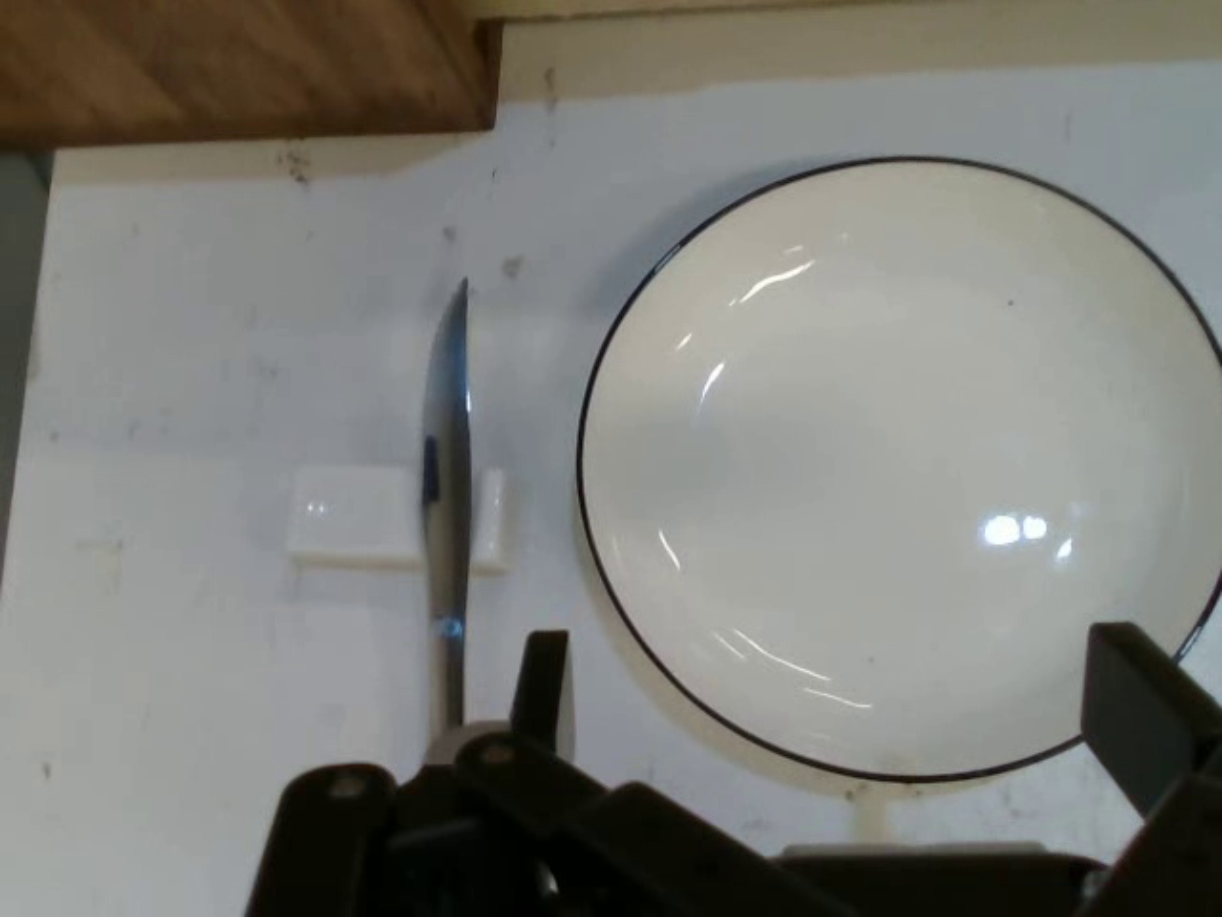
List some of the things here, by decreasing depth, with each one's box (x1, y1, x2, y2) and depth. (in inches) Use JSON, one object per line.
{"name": "silver knife", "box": [422, 279, 472, 736], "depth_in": 14.7}
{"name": "white plate", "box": [579, 159, 1222, 781], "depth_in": 14.0}

